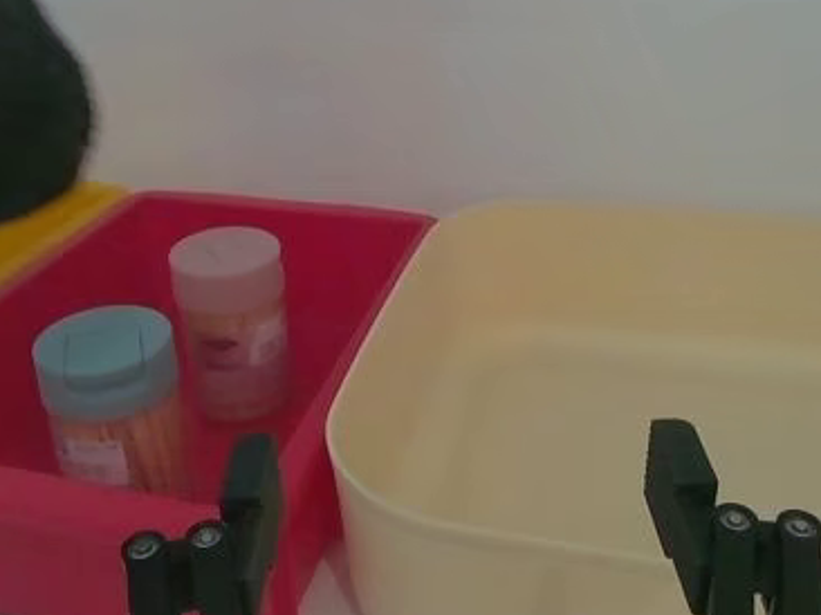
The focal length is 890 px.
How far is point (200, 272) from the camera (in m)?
0.348
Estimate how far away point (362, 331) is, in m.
0.337
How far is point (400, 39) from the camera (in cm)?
46.5
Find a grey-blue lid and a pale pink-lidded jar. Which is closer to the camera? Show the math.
Grey-blue lid: pixel (104, 360), depth ~ 29.4 cm
Pale pink-lidded jar: pixel (229, 281), depth ~ 34.8 cm
Compare the depths: 29.4 < 34.8
Closer: grey-blue lid
